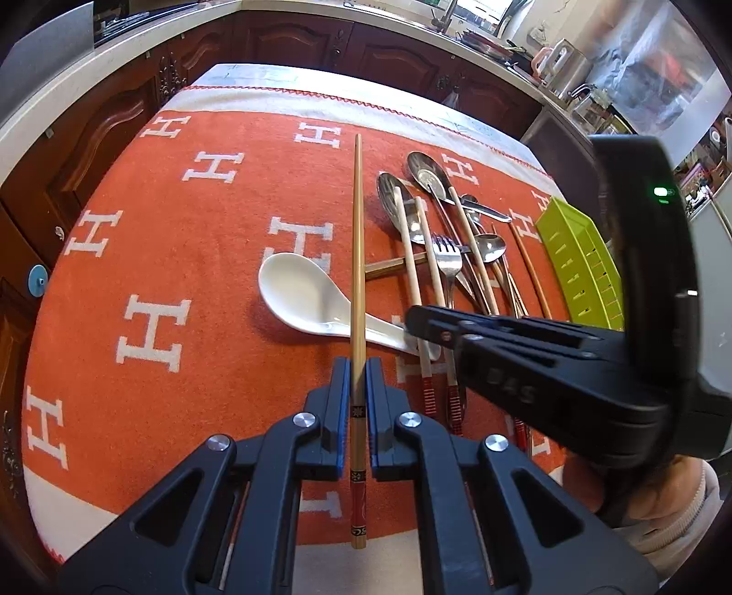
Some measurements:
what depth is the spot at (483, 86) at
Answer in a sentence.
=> From the viewpoint of this photo, the spot at (483, 86) is 730mm away.
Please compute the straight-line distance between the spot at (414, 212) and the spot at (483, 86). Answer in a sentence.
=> The vector from the spot at (414, 212) to the spot at (483, 86) has a length of 914mm.
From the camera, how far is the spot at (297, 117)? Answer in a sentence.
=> The distance between the camera and the spot at (297, 117) comes out to 272mm.
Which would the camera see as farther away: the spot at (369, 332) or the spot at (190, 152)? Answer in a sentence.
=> Comparing the spot at (190, 152) and the spot at (369, 332), the more distant object is the spot at (190, 152).
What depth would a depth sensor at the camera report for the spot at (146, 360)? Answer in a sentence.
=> The camera sees the spot at (146, 360) at a depth of 126mm.
